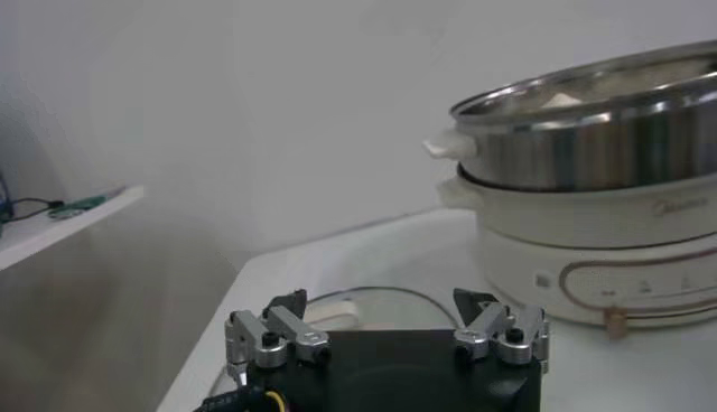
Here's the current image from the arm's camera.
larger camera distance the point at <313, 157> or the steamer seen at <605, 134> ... point at <313, 157>
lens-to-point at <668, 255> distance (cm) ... 30.0
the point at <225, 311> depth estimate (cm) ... 58.2
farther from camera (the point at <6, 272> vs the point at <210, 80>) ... point at <6, 272>
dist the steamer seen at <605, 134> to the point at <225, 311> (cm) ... 54.5
